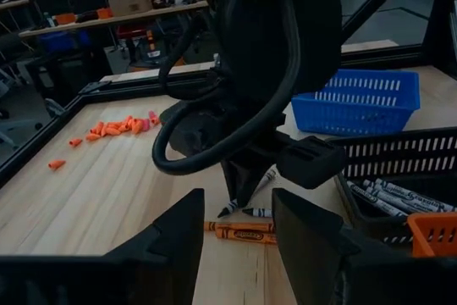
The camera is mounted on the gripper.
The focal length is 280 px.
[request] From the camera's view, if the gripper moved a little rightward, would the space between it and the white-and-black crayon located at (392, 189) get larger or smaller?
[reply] Smaller
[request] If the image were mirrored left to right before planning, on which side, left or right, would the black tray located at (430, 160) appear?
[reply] Left
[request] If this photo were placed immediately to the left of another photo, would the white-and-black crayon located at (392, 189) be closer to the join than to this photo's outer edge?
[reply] Yes
